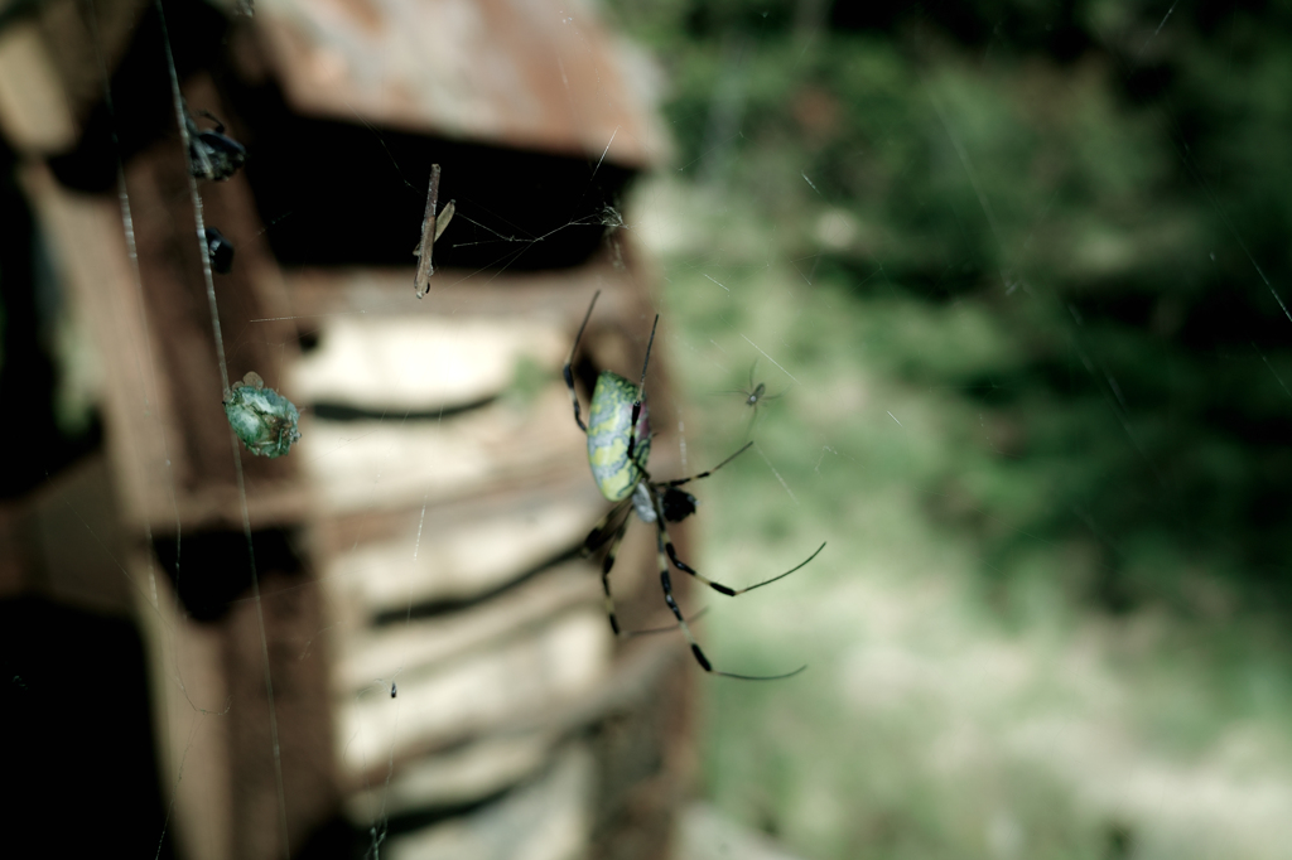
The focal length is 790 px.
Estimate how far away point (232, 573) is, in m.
0.106
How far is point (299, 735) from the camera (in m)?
0.110
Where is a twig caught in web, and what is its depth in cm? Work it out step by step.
Pixel: (430, 232)
Endpoints: (420, 298), (438, 165)
Apparent span = √((438 - 420)² + (298 - 165)²) = 134 px
Real span ≈ 1.7 cm
Distance = focal length · real span / apparent span = 790 · 1.7 / 134 = 10.0 cm
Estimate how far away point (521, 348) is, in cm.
13.8
